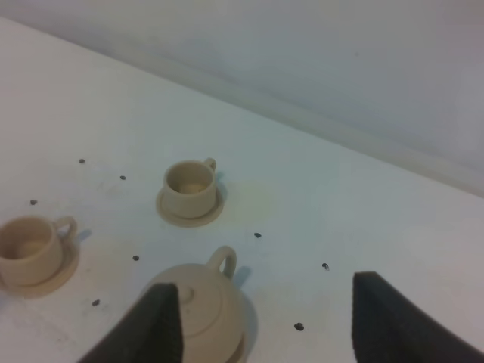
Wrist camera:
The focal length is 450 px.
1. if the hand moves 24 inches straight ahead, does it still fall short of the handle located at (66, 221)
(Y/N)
N
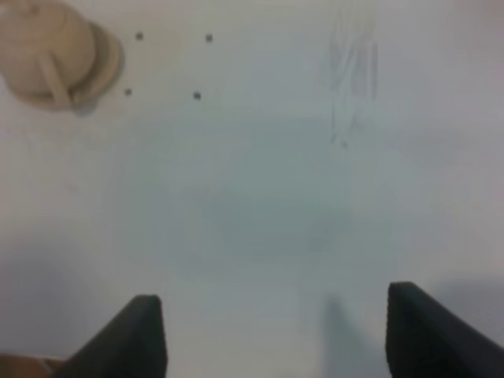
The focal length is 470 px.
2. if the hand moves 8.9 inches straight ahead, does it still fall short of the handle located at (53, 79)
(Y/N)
Y
